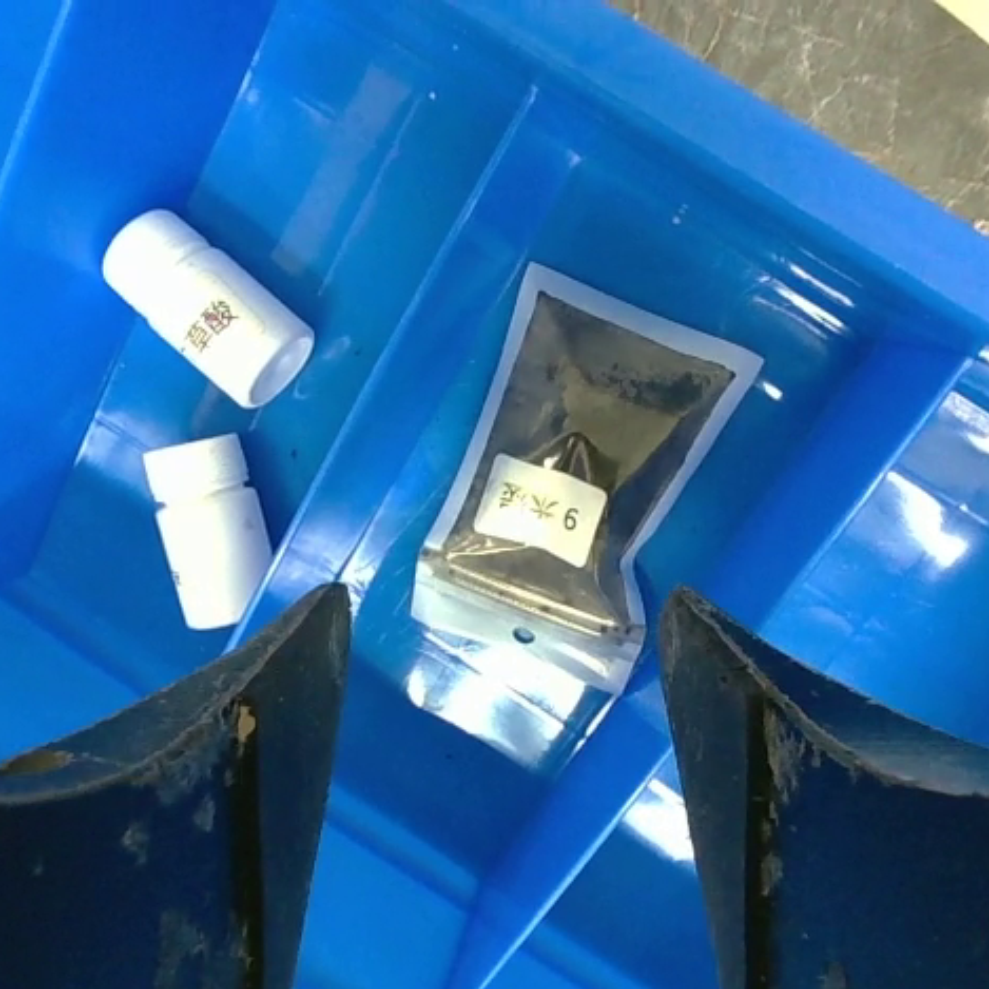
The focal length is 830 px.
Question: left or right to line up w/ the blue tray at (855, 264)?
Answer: right

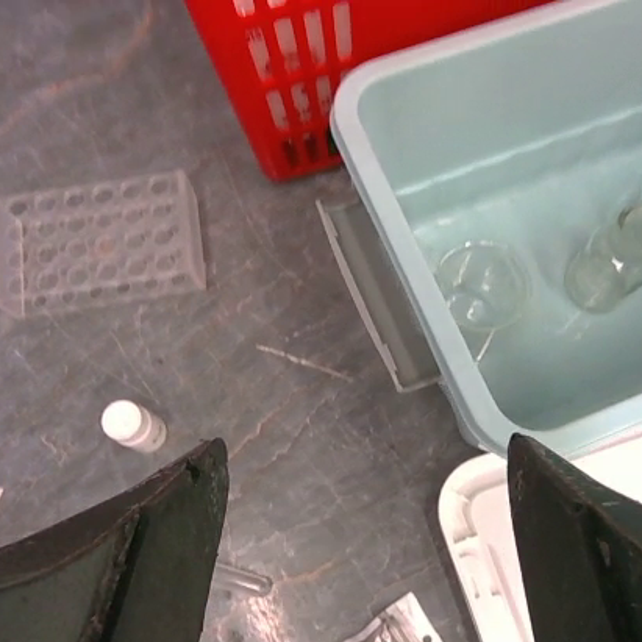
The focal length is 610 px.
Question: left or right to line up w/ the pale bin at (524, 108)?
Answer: right

